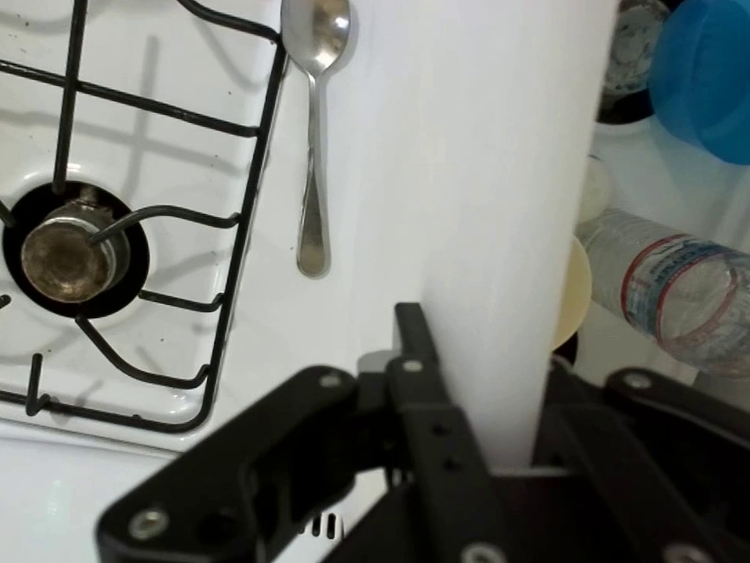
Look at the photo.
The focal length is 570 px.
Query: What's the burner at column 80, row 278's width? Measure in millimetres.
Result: 101 mm.
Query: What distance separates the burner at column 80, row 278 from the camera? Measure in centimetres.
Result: 40.1 cm.
